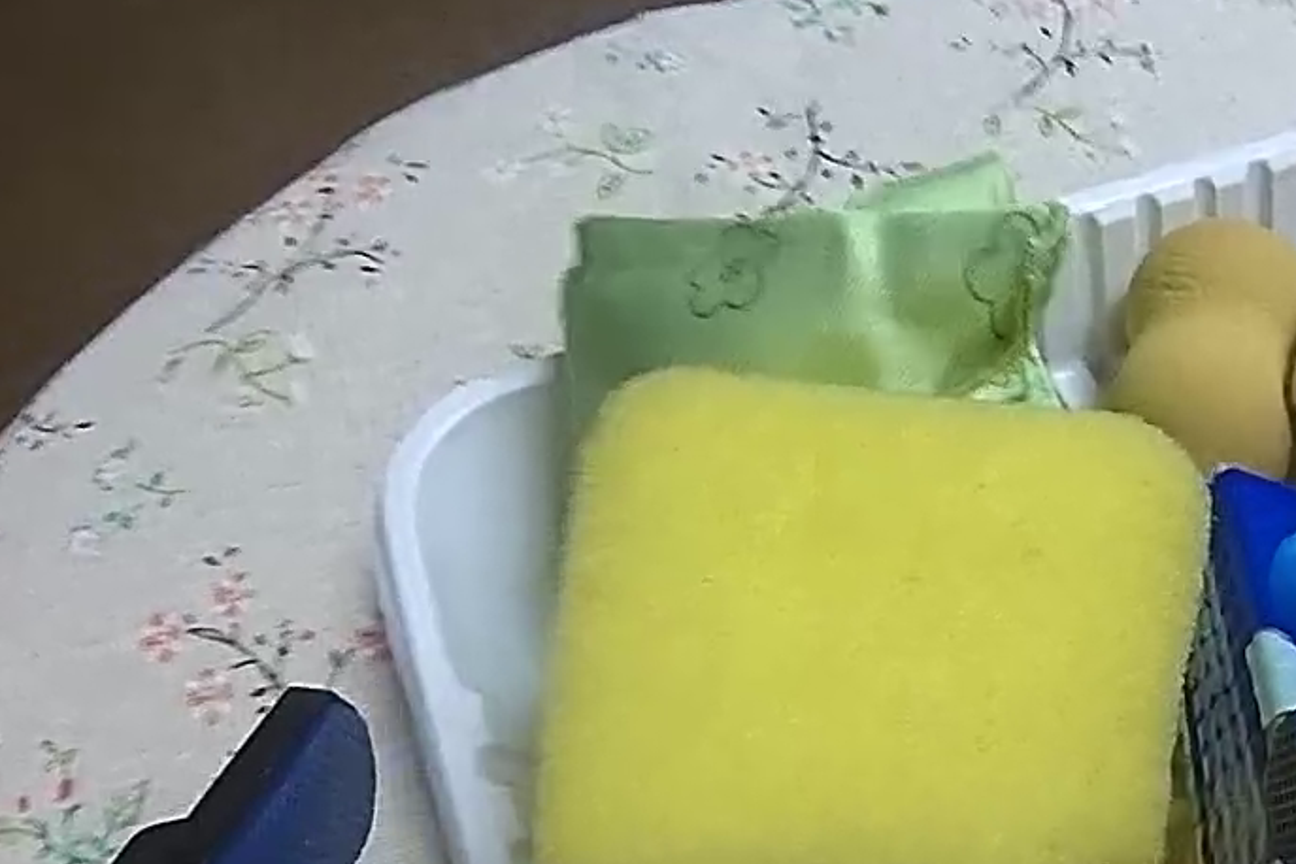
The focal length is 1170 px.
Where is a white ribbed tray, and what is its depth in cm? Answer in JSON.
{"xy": [446, 615], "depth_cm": 17.1}
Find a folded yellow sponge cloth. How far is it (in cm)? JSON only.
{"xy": [851, 644], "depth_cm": 11.3}
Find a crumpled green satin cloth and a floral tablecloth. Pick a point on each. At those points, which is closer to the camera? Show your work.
Crumpled green satin cloth: at (823, 285), depth ≈ 16.7 cm
Floral tablecloth: at (219, 389), depth ≈ 23.1 cm
Compare the depths: 16.7 < 23.1
Answer: crumpled green satin cloth
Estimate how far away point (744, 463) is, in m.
0.117
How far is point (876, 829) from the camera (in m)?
0.110
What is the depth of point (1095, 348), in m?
0.232
